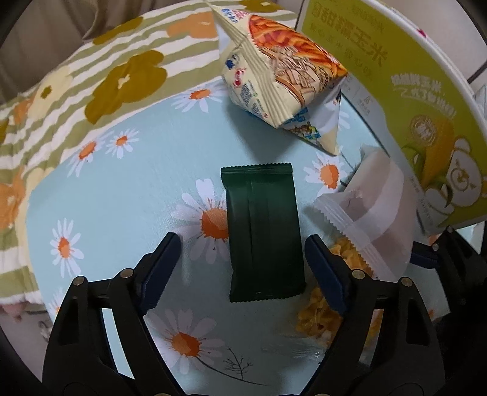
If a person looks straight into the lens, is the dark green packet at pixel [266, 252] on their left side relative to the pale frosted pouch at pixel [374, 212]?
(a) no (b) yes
(a) no

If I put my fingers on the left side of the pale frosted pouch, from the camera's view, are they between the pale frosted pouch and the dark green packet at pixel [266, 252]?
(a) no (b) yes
(b) yes

